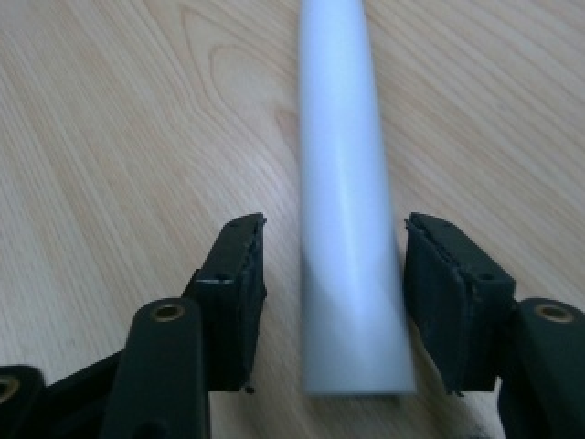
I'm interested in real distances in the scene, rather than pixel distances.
dist point (6, 293) to point (406, 401)? A rough figure will do. Don't use digits. twelve centimetres
depth from camera for point (406, 401)
A rough figure will do. Don't use digits. ten centimetres
So how far away from us is point (510, 205) in this picture? A rough figure will do. Don't use digits. twelve centimetres
Relative to point (31, 192), how far back does point (94, 24) sit? A rough figure will do. Don't use digits. three centimetres
Is it point (326, 416) or point (421, 202) that's closer to the camera? point (326, 416)
What's the depth of point (6, 293) in this frame? A rough figure will do. Don't use digits. twelve centimetres
Taking depth into account, what's the distance between point (94, 24) and point (421, 202)? A rough figure will do. Don't use digits. fifteen centimetres
